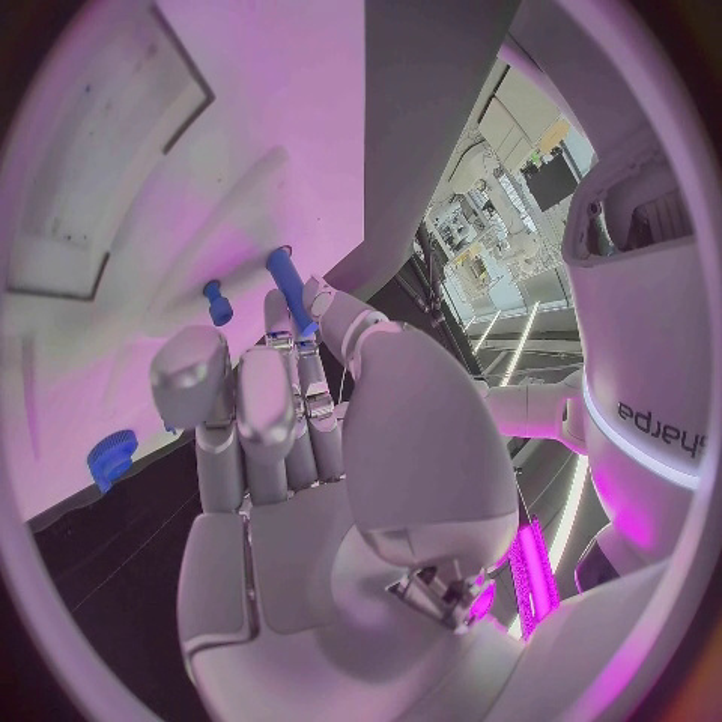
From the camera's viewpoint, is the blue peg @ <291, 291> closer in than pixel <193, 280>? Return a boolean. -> False
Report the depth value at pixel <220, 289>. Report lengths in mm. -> Close to 114 mm.
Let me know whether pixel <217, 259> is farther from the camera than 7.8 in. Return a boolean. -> False
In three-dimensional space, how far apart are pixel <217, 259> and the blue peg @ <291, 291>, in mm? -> Roughly 50 mm in a straight line.
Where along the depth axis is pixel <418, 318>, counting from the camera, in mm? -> About 683 mm from the camera.
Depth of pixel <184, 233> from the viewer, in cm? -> About 6.5 cm.
